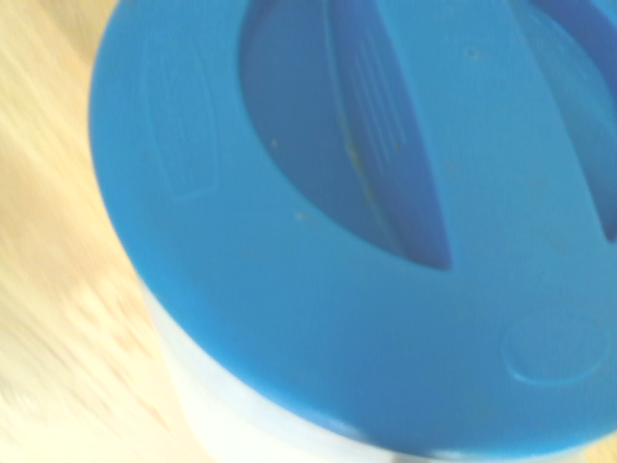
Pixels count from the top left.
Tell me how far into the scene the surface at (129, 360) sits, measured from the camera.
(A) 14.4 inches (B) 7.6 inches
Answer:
(A)
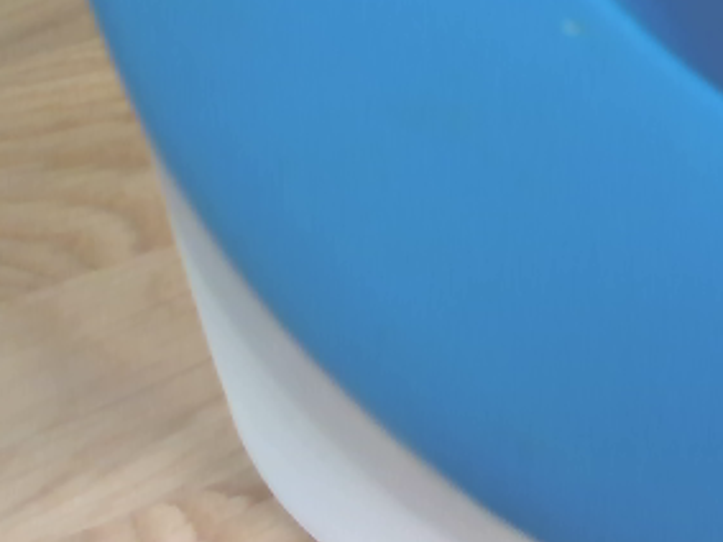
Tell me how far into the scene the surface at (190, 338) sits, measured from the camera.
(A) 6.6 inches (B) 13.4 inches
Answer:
(B)
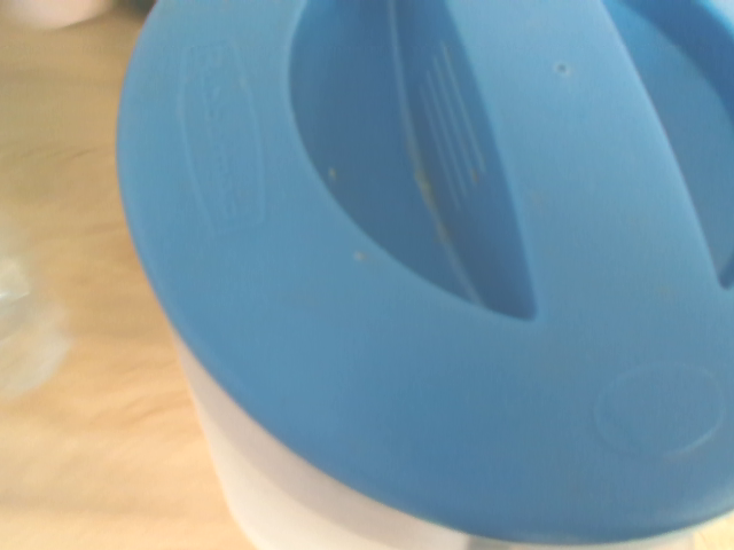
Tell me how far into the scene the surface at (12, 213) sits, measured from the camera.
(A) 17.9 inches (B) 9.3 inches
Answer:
(A)
